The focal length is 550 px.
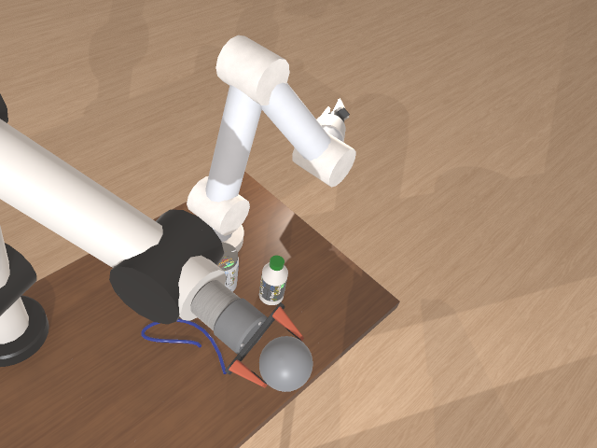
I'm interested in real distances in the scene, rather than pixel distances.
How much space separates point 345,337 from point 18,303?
0.63 metres

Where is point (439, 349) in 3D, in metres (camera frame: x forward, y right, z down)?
(1.983, 0.506, 0.449)

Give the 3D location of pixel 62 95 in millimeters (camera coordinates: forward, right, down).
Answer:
(2648, -1126, -613)

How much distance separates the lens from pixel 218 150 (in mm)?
1098

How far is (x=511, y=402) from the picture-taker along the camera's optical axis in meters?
1.88

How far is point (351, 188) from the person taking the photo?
2489mm

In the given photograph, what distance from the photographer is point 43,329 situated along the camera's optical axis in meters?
1.04

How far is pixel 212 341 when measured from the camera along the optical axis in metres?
1.11

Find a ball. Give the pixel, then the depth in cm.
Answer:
[285, 363], 65.4 cm

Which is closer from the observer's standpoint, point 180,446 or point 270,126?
point 180,446

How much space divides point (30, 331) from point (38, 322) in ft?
0.07

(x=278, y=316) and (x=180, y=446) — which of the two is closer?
(x=278, y=316)

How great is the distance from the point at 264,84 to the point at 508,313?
5.111 feet

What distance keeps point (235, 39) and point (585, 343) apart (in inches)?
70.61

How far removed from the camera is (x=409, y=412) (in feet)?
5.93

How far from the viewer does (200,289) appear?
0.71 meters

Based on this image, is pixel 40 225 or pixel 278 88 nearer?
pixel 278 88

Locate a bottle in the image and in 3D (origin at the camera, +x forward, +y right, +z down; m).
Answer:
(273, 281), at (1.128, -0.050, 0.117)

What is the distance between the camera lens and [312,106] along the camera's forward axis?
2.86m
